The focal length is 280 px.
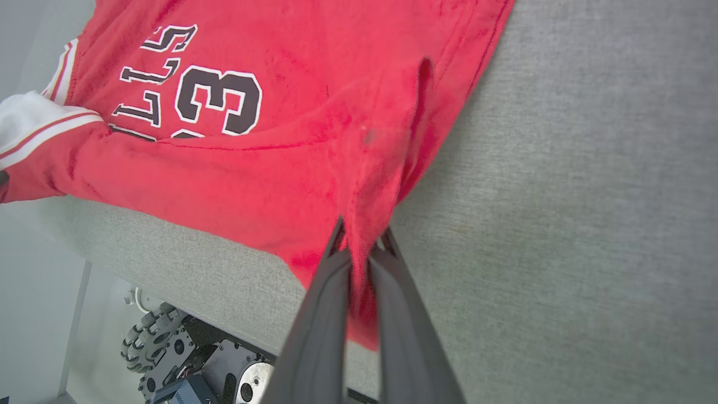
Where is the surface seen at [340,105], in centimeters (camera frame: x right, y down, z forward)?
(-0.9, -4.9, 14.4)

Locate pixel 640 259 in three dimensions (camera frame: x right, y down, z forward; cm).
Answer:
(11.8, 2.5, 10.9)

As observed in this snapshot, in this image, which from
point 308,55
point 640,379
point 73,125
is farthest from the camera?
point 73,125

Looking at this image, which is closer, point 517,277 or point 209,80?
point 517,277

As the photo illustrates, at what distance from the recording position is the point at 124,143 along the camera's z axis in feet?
0.664

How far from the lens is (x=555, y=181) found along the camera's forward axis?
121 millimetres

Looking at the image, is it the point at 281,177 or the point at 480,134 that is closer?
the point at 480,134

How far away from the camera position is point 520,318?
0.406ft

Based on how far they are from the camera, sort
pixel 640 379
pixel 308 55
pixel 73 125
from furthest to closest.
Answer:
1. pixel 73 125
2. pixel 308 55
3. pixel 640 379

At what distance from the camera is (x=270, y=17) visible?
0.182 metres

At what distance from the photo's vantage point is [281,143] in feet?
0.535

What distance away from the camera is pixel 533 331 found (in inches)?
4.78

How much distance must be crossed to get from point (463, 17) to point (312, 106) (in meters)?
0.091

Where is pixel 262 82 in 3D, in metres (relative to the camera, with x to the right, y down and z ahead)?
(-0.062, -0.076, 0.178)

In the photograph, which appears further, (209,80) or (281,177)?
(209,80)

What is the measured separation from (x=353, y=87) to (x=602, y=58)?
0.114 metres

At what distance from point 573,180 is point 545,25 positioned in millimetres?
74

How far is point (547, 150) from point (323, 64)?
12.7cm

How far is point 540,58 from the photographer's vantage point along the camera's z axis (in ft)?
0.411

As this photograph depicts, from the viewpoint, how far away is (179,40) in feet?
0.704

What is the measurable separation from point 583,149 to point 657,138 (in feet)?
0.091

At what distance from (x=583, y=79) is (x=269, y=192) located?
0.164 metres

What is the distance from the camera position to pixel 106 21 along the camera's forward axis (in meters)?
0.253
